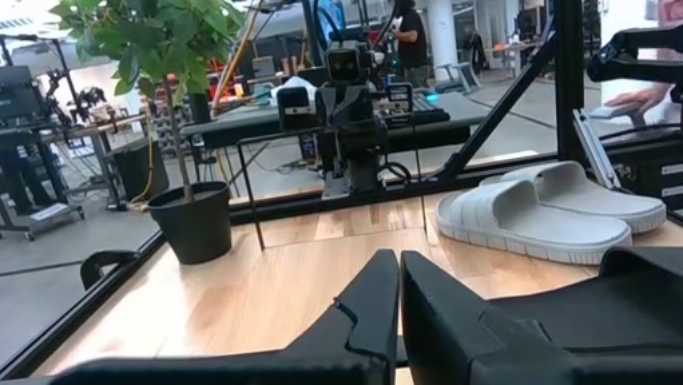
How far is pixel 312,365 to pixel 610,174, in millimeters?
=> 839 mm
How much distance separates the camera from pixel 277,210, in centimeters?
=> 97.5 cm
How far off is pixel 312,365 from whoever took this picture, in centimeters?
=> 3.5 cm
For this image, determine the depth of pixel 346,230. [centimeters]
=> 80.8 cm
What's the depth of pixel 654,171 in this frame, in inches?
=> 30.0 in
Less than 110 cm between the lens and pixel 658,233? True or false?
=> True
